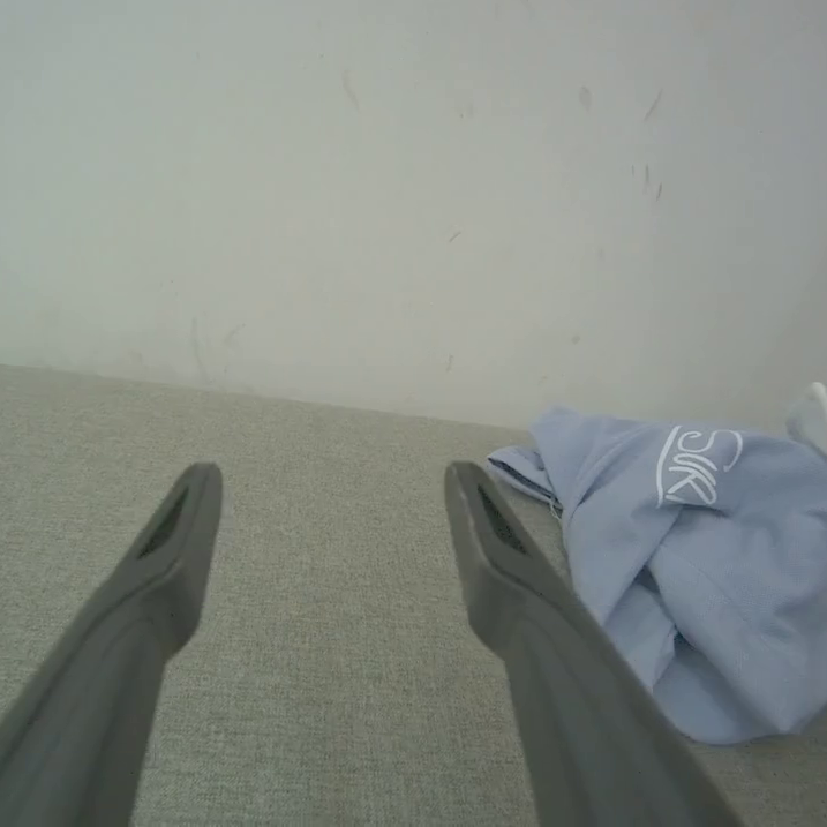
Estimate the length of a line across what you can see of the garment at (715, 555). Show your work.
Real span: about 13.4 cm
Edge pixels: (671, 423), (774, 733)
Span in pixels = sqrt((774 - 671)^2 + (733 - 423)^2) = 327 px
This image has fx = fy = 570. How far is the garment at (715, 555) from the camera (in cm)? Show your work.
Distance from the camera = focal length * real span / span in pixels = 570 * 13.4 / 327 = 23.4 cm
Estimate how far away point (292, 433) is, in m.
0.39
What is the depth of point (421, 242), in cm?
52.7
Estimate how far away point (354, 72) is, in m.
0.46
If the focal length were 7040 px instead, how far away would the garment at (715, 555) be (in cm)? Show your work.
Distance from the camera = focal length * real span / span in pixels = 7040 * 13.4 / 327 = 288.5 cm
